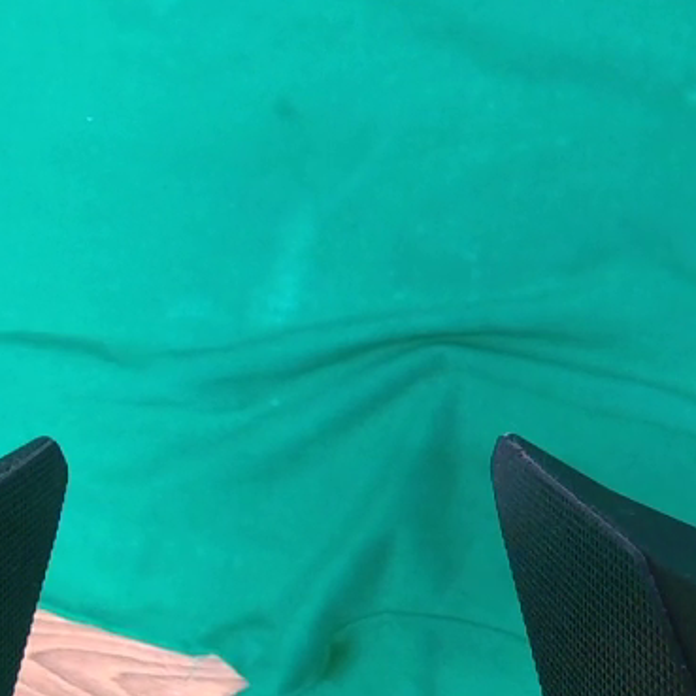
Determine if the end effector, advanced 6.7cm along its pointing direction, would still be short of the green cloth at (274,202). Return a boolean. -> True
